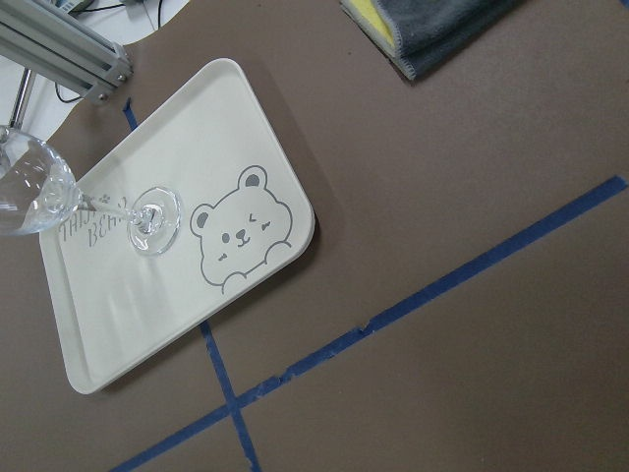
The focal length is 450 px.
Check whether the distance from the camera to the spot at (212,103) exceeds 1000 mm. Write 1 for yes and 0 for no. 0
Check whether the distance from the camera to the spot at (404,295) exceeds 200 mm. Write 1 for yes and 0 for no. 1
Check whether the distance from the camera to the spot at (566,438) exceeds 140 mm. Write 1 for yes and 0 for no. 1
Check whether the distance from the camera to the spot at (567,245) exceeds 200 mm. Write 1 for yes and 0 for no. 1
